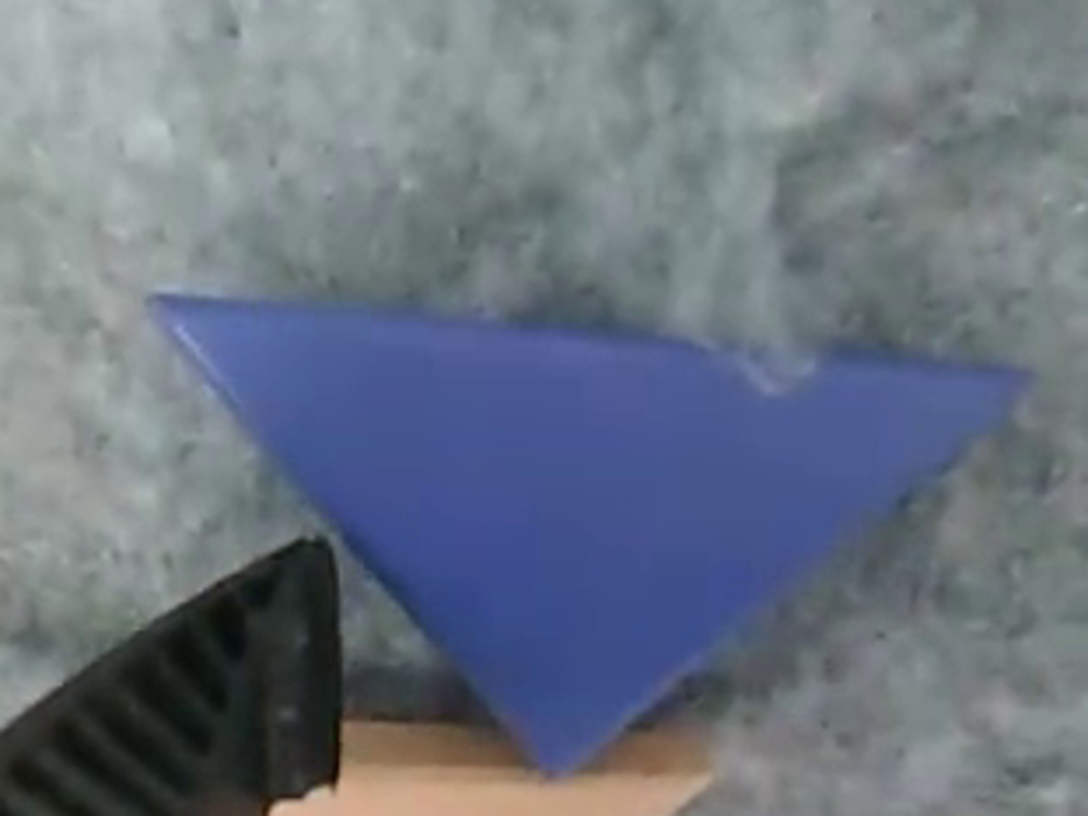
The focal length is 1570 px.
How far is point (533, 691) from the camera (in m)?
0.121
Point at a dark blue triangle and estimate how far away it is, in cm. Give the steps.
Location: (578, 506)
Edge pixels: (551, 769), (591, 333)
Size in pixels = sqrt((591 - 551)^2 + (769 - 333)^2) = 438 px
True size: about 3.4 cm
Depth = focal length * true size / size in pixels = 1570 * 3.4 / 438 = 12.2 cm
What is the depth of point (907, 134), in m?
0.123
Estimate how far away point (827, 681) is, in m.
0.132
